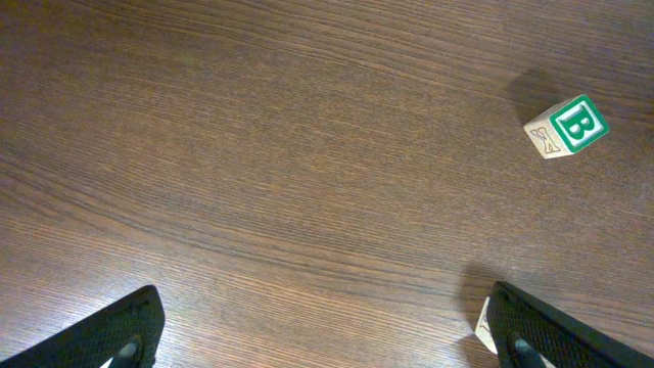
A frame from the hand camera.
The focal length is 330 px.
<question>Measure point (564, 98) to point (167, 219), straight line. (Unit: centimeters)</question>
<answer>32.0 cm</answer>
<question>Quick check: how far is point (41, 197) from point (528, 313)? (Unit: centimeters)</question>
<answer>33.9 cm</answer>
<question>Using depth, how far is point (597, 105) from point (594, 256)? (Unit: centimeters)</question>
<answer>11.3 cm</answer>
<question>does the camera sit more than 10 cm from point (597, 105)
Reply YES or NO.</question>
<answer>YES</answer>
<question>From this vantage point, how far off is point (564, 98)? (Unit: centimeters)</question>
<answer>24.9 cm</answer>
<question>Depth to point (594, 256), please. (Unit: centimeters)</question>
<answer>24.4 cm</answer>
<question>What distance is point (167, 219) from the camera at? (Unit: centimeters)</question>
<answer>26.1 cm</answer>
